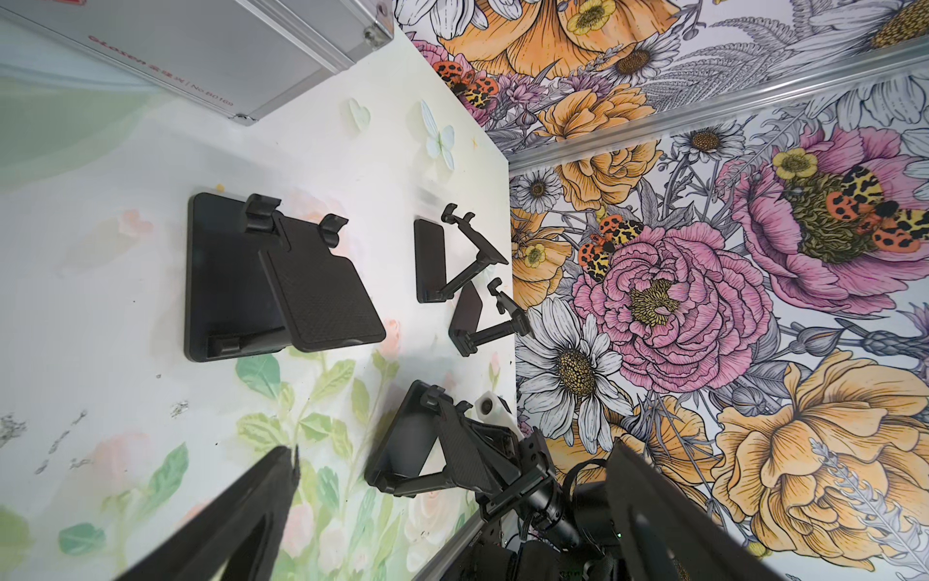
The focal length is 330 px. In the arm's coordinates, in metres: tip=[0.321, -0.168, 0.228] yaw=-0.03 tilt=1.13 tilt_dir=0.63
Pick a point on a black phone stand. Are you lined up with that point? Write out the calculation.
Black phone stand: at (276, 293)
Where the gripper would land, going straight down: (155, 388)
Offset right in the image ≈ 0.020 m
Offset up in the image ≈ 0.055 m
Image right, in the arm's axes = (cos(yaw), sin(yaw)) = (cos(-0.03), sin(-0.03)) = (1.000, -0.030)
Image up, in the arm's axes = (-sin(yaw), cos(yaw)) = (0.030, 1.000)
Move = offset right × image right + offset up × image up = 0.020 × (1.000, -0.030) + 0.055 × (0.030, 1.000) = (0.022, 0.054) m
New position = tip + move = (0.321, -0.168) + (0.022, 0.054) = (0.343, -0.114) m
Length of the move = √(0.022² + 0.054²) = 0.058 m
Lined up (within 0.02 m)? 0.058 ≥ 0.02, so no
